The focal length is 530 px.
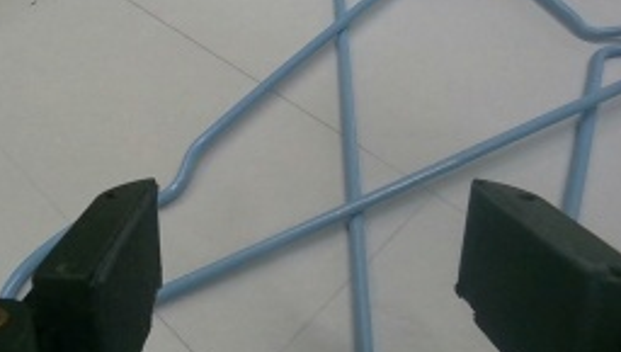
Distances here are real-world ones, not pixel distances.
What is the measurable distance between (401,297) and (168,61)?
13.9 cm

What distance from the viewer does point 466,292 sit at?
0.349ft

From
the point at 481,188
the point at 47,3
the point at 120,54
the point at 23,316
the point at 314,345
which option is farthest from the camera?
the point at 47,3

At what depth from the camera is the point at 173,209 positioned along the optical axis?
18.0 centimetres

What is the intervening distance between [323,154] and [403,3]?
0.10 metres

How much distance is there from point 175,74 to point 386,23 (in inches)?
3.74

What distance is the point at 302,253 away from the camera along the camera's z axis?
0.17m

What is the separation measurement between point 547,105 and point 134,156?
0.16 m

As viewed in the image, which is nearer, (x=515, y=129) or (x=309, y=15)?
(x=515, y=129)

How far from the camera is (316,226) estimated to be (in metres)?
0.17

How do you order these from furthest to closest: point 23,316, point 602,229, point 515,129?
point 515,129
point 602,229
point 23,316

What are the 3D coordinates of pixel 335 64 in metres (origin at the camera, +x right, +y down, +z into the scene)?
(0.010, -0.046, 0.222)

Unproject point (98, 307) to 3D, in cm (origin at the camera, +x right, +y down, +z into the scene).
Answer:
(-2.8, 1.7, 6.6)

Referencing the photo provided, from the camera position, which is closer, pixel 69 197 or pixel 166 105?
pixel 69 197

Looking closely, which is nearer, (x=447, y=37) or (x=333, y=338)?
(x=333, y=338)

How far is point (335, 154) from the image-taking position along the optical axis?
7.62 inches

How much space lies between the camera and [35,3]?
253 millimetres

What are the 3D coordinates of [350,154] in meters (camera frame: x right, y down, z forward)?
(0.014, -0.008, 0.192)

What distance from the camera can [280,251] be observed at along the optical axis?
0.17 metres

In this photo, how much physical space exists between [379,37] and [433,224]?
95 mm

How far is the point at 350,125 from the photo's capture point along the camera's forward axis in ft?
0.66

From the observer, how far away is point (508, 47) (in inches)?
8.92

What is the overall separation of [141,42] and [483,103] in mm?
148
